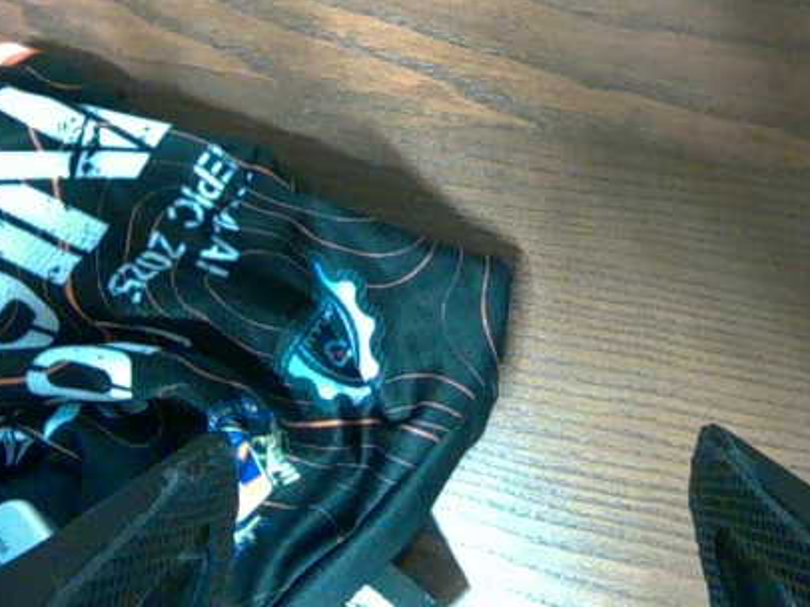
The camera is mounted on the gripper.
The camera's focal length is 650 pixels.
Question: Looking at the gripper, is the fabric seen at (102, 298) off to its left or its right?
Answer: Looks like left.

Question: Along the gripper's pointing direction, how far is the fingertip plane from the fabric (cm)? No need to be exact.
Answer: Estimated 11 centimeters.

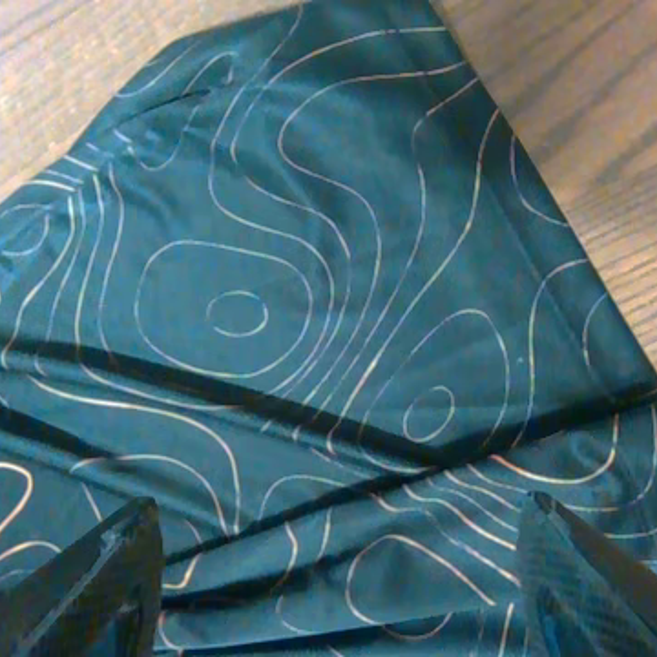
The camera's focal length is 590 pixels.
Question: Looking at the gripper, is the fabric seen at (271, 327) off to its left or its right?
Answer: Looks like left.

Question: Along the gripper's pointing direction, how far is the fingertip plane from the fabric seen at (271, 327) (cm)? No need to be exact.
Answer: Estimated 16 centimeters.

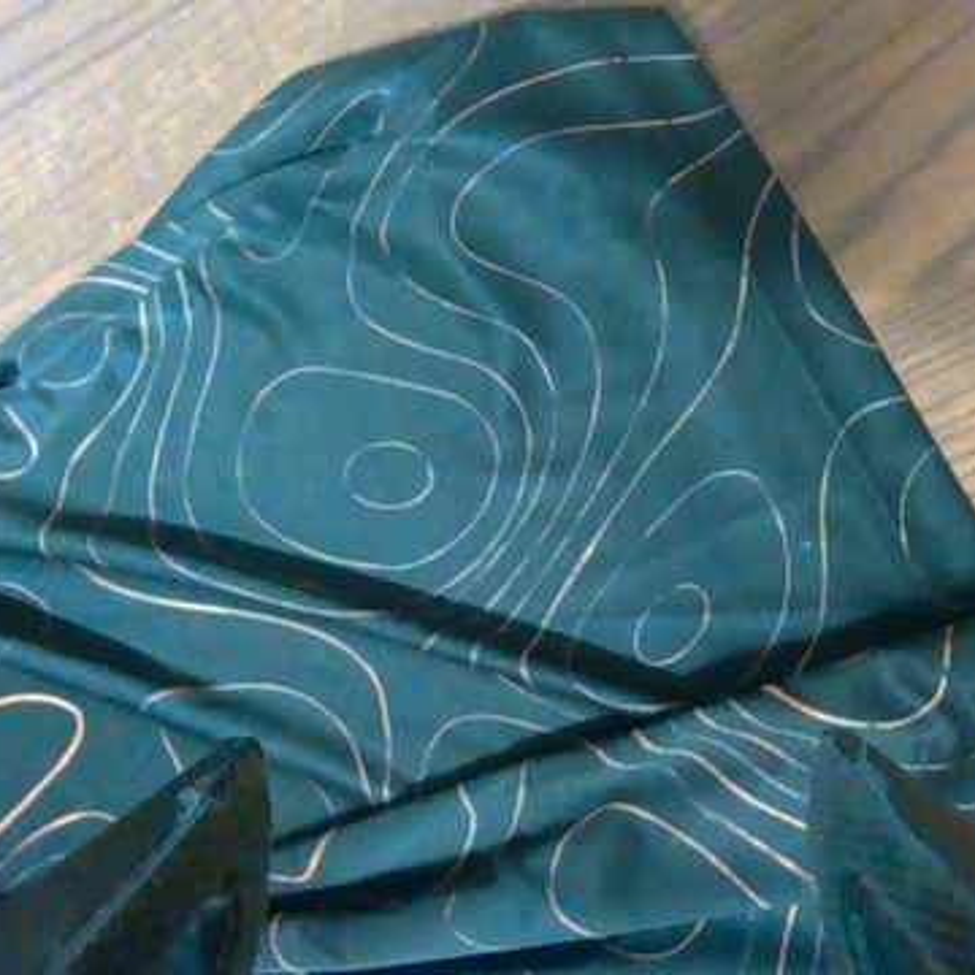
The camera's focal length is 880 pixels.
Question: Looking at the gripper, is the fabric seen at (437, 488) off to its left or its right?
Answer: Looks like left.

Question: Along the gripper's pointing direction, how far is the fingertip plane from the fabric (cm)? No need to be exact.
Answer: Estimated 16 centimeters.

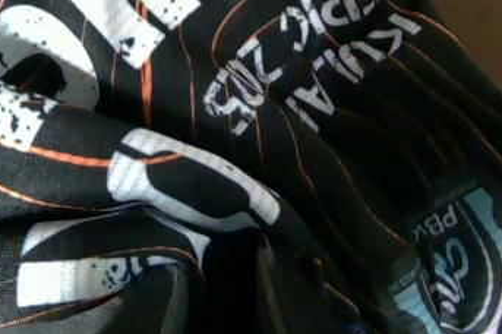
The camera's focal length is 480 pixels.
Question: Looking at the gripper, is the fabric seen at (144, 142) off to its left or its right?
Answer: Looks like left.

